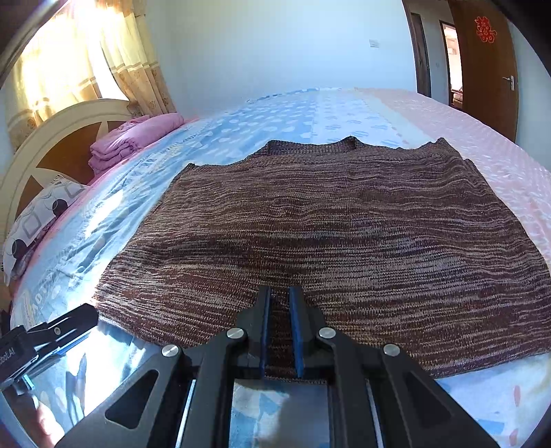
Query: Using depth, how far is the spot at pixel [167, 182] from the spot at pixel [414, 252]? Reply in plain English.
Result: The distance from the spot at pixel [167, 182] to the spot at pixel [414, 252] is 0.394m.
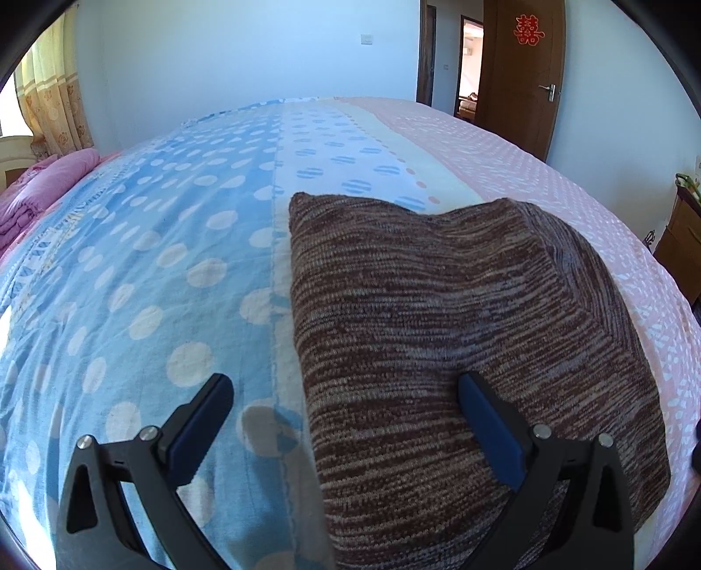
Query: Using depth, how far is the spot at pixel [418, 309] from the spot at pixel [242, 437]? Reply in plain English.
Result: The distance from the spot at pixel [418, 309] to the spot at pixel [242, 437] is 0.095m.
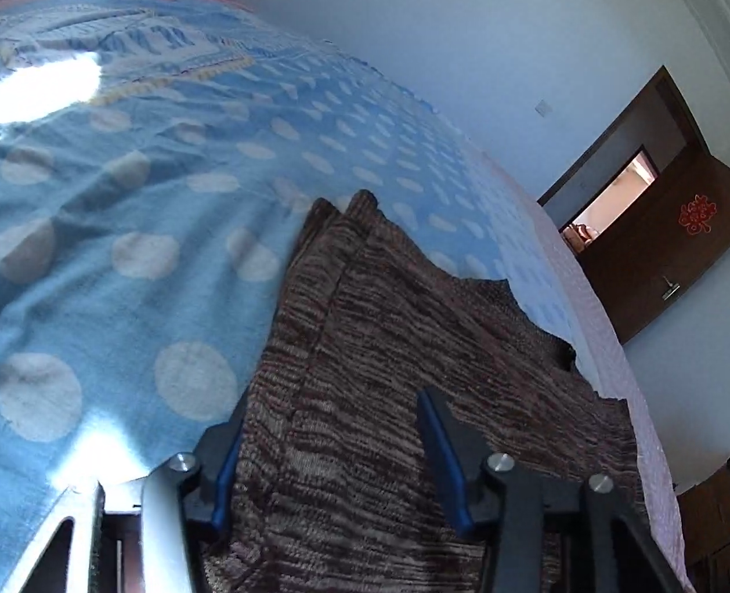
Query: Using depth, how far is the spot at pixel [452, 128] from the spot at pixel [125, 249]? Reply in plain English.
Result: The distance from the spot at pixel [452, 128] to the spot at pixel [125, 249] is 1.183m.
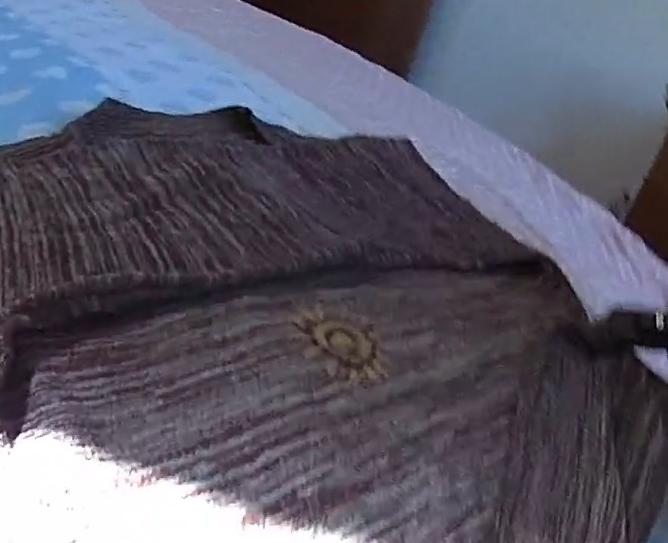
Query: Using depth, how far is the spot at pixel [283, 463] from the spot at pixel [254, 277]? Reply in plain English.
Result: The distance from the spot at pixel [283, 463] to the spot at pixel [254, 277] is 0.106m.
